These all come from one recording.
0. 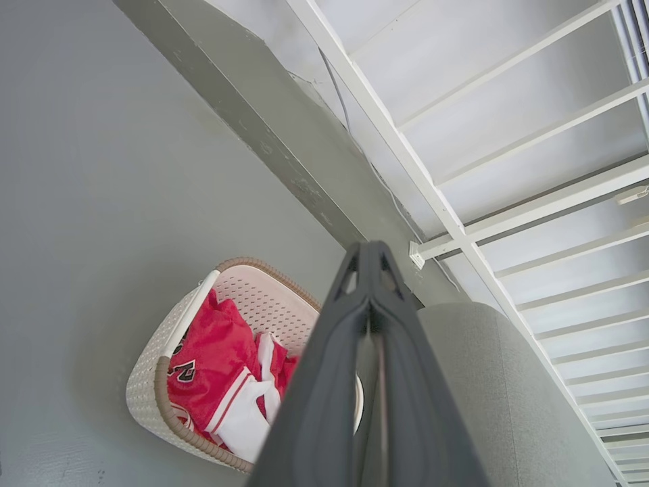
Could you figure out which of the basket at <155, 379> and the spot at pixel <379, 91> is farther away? the spot at pixel <379, 91>
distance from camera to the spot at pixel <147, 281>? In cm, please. 49 cm
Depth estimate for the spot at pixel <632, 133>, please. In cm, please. 82 cm
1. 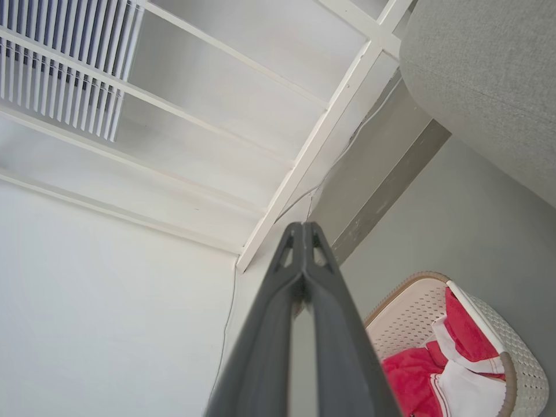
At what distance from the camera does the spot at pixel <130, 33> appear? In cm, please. 67 cm
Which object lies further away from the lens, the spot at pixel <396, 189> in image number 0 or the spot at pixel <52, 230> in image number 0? the spot at pixel <396, 189> in image number 0
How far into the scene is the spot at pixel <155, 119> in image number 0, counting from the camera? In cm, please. 60 cm
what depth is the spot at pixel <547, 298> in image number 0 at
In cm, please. 105 cm
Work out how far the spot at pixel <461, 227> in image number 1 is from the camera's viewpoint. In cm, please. 54 cm
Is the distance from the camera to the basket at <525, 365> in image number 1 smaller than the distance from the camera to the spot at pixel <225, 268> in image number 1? yes
